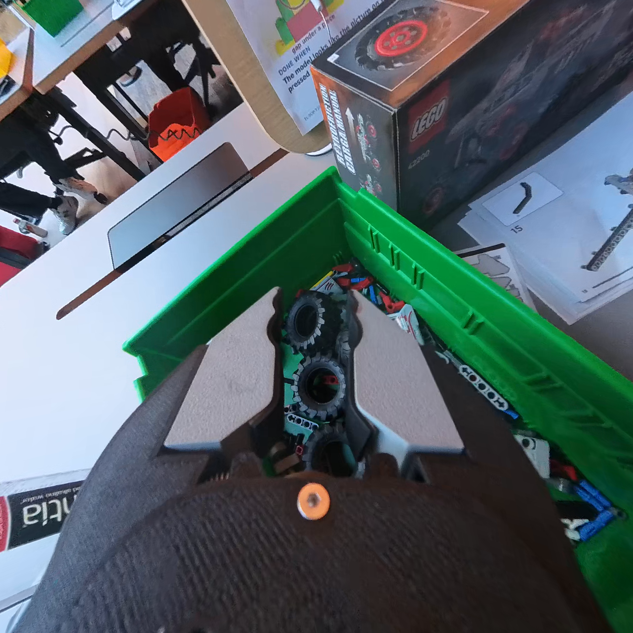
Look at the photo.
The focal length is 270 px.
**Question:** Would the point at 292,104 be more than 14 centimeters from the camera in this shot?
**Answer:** yes

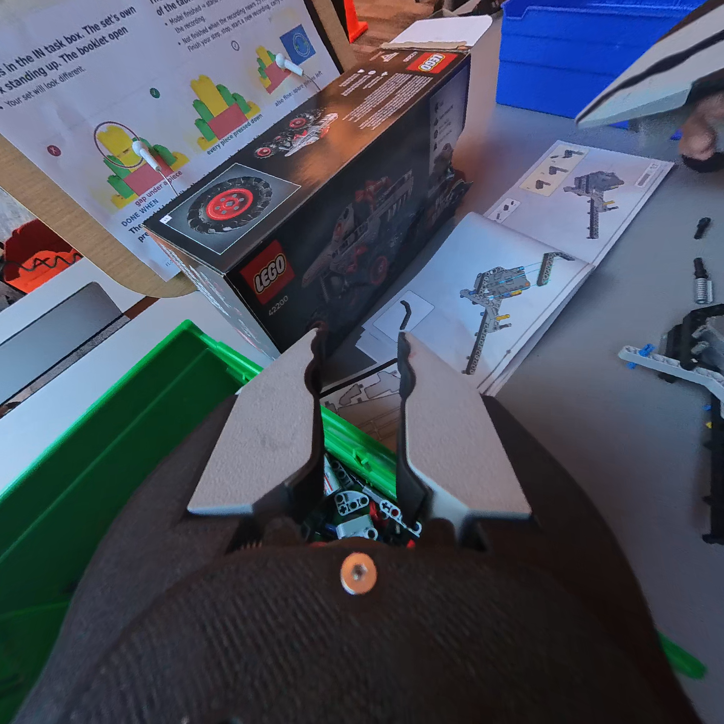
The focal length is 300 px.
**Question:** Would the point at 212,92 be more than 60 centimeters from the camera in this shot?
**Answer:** no

